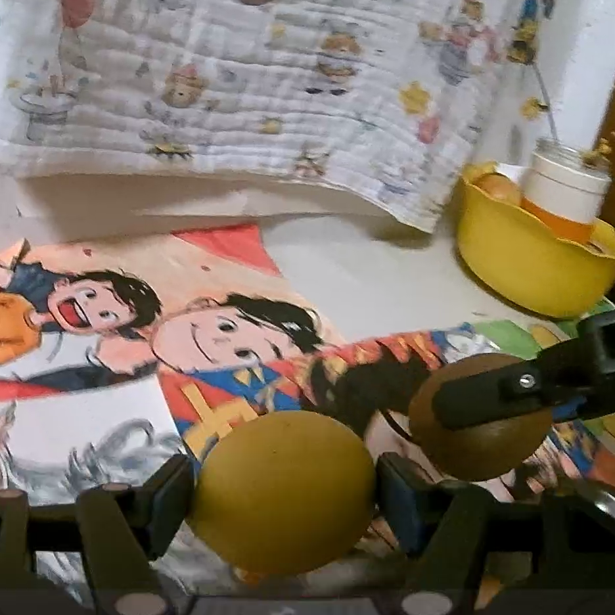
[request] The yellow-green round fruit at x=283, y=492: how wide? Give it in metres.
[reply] 0.052 m
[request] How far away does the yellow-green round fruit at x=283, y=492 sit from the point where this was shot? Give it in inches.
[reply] 5.3 in
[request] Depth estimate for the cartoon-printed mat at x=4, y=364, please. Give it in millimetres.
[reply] 252 mm
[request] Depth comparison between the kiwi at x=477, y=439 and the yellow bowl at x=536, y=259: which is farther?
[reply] The yellow bowl
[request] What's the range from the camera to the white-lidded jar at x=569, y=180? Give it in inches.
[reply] 14.6 in
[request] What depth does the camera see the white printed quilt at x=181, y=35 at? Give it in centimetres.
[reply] 26.5 cm
